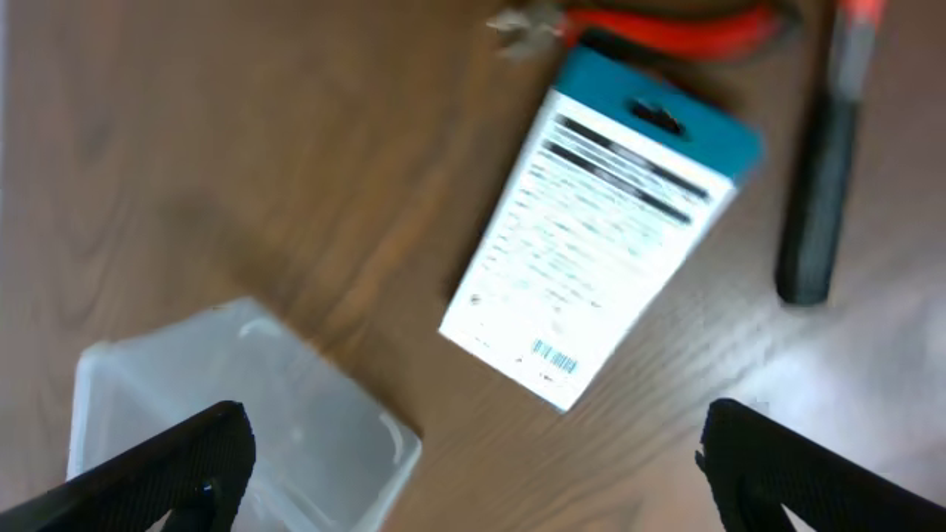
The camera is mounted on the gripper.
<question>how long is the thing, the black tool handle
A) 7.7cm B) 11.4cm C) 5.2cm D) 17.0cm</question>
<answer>A) 7.7cm</answer>
